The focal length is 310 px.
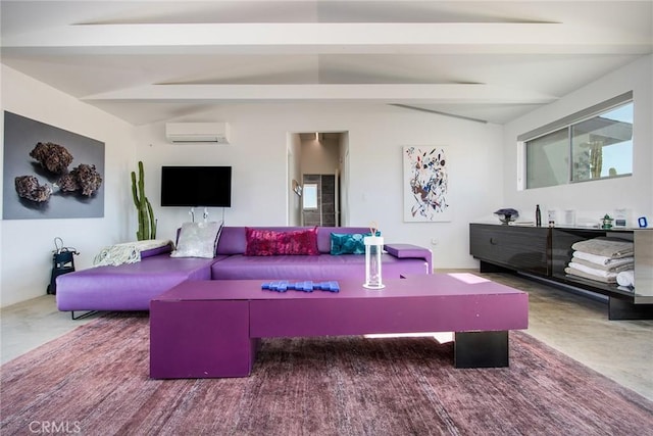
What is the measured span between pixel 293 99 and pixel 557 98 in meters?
3.36

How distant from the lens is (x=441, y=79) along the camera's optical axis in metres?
4.01

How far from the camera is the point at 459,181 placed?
514cm

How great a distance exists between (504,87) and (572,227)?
6.51 feet

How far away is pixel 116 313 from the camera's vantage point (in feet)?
9.07

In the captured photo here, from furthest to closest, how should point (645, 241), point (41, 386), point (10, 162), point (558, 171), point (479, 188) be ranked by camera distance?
point (479, 188) → point (558, 171) → point (10, 162) → point (645, 241) → point (41, 386)

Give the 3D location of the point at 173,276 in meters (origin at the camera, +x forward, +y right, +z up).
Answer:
(2.51, -1.24, -0.47)

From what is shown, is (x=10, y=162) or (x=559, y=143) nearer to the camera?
(x=10, y=162)

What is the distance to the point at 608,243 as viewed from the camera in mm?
2736

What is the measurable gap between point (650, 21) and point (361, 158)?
338 centimetres

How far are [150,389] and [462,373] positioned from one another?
1.62 meters

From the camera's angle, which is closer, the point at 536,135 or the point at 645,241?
the point at 645,241

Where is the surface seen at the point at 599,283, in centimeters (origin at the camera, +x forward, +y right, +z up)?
(265, 234, -56)

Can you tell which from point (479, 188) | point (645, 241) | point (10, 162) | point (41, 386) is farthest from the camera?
point (479, 188)

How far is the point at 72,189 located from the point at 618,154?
6.01m

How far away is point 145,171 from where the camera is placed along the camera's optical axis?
512 centimetres

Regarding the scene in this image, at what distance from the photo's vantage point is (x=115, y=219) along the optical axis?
4699mm

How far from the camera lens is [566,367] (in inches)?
68.8

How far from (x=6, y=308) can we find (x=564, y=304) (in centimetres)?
539

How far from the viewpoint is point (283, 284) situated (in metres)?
1.85

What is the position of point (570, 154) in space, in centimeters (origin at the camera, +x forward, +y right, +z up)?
(373, 295, 76)

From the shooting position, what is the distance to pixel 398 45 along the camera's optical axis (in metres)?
2.76

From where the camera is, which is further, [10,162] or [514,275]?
[514,275]
